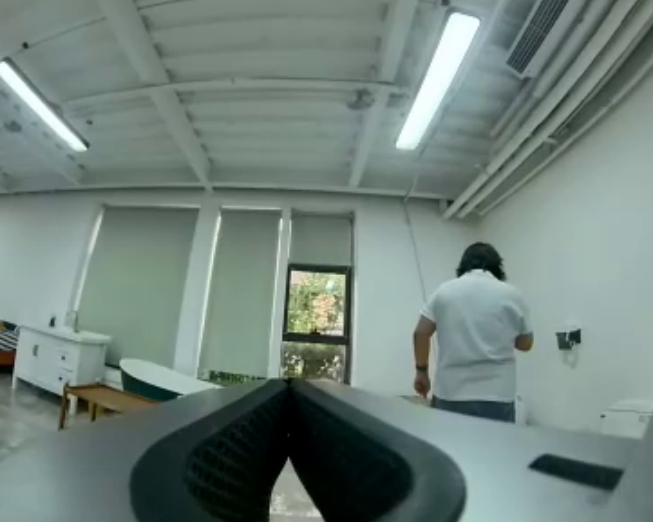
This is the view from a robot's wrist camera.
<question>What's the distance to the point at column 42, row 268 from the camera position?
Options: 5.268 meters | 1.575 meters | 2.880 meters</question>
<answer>2.880 meters</answer>
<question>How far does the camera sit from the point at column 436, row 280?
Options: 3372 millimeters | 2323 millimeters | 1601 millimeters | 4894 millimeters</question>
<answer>3372 millimeters</answer>
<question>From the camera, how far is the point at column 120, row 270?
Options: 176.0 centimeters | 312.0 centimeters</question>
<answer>312.0 centimeters</answer>
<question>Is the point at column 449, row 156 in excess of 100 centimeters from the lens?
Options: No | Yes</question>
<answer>Yes</answer>
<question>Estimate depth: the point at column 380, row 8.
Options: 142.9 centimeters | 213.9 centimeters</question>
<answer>142.9 centimeters</answer>
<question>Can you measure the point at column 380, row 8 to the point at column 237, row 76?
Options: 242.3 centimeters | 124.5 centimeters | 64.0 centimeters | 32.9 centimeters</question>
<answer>124.5 centimeters</answer>
